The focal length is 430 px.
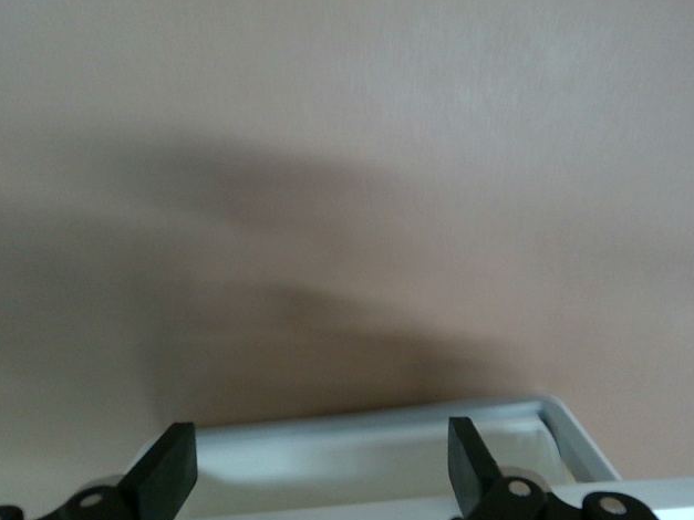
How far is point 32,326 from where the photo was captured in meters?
0.279

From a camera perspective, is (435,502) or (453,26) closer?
(435,502)

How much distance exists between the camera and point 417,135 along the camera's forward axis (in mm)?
237

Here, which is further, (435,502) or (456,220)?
(456,220)

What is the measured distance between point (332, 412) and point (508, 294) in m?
0.142

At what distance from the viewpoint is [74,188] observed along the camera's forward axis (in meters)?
0.250

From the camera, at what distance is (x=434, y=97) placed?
231 millimetres

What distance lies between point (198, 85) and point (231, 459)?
231 millimetres

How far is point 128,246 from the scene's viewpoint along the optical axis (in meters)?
0.260

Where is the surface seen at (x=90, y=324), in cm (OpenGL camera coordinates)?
(-16.7, -4.2, -27.8)

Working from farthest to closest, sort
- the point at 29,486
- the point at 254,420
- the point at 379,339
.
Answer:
the point at 29,486 → the point at 254,420 → the point at 379,339

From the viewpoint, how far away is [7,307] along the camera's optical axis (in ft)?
0.902

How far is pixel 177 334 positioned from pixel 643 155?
0.299 metres

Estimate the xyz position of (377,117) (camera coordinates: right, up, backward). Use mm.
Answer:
(17, 78, -235)

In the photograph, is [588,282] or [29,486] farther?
[29,486]

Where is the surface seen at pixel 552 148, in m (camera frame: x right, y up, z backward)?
(0.115, 0.062, -0.238)

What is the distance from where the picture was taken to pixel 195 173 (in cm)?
24.6

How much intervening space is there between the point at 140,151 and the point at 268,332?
13.1cm

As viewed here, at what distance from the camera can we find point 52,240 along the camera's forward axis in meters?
0.261

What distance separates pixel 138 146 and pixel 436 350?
0.217m

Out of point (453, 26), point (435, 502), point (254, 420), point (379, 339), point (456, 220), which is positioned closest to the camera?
point (435, 502)

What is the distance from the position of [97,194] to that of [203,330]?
4.03 inches

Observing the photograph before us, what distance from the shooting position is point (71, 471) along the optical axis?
316 mm
